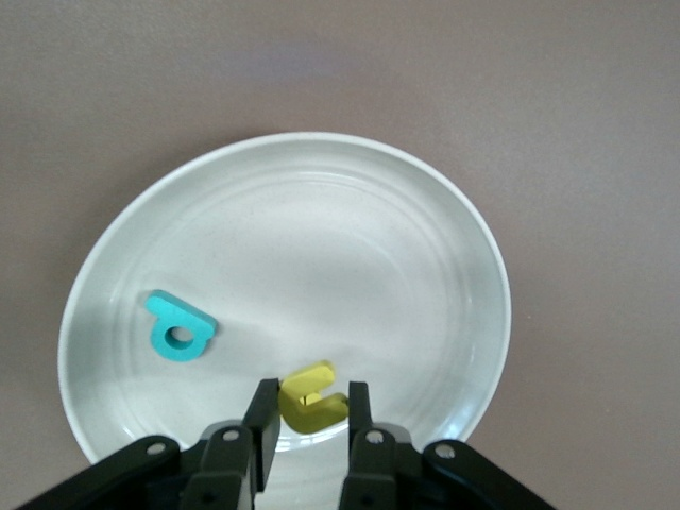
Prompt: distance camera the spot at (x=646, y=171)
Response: Seen from the camera, the spot at (x=646, y=171) lies at a depth of 9.1 inches.

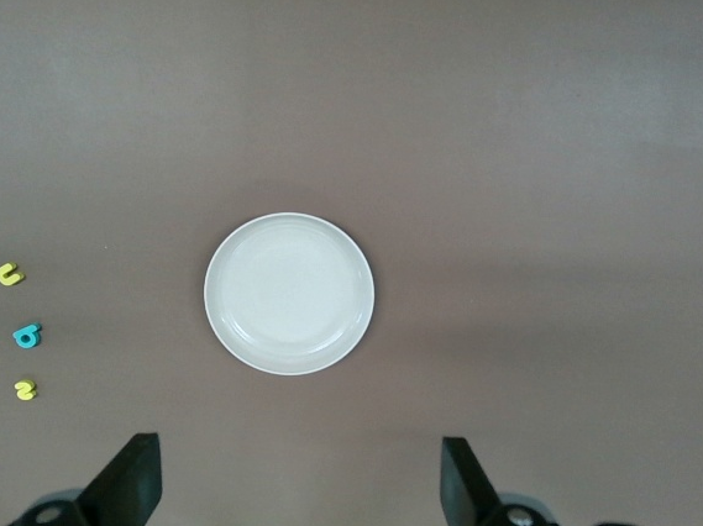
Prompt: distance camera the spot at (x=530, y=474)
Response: Seen from the camera, the spot at (x=530, y=474) lies at a depth of 25.6 inches.

